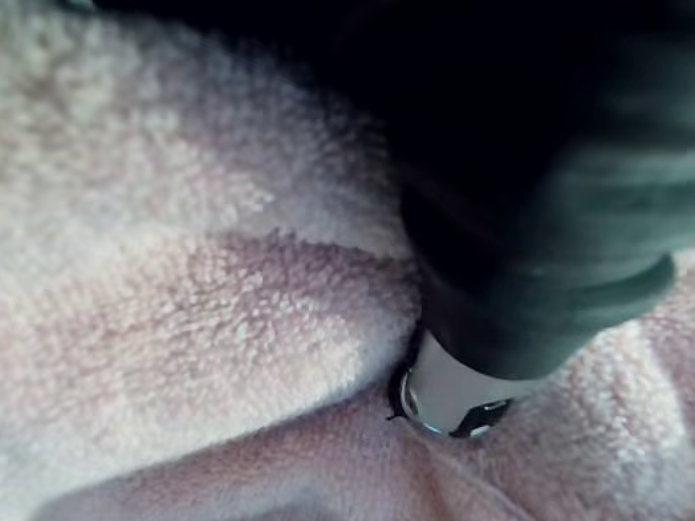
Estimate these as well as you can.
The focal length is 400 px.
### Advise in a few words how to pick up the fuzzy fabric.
Pinch a raised fold, lift gently

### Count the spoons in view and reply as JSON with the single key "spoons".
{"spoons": 0}

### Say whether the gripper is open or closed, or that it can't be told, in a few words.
Can't tell from this view

### Quick sanity check: the cloth located at 162,283 more than 4.7 cm out from the camera? (yes/no)
Yes.

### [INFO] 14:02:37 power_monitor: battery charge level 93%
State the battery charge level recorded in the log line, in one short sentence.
The battery charge level is 93%.

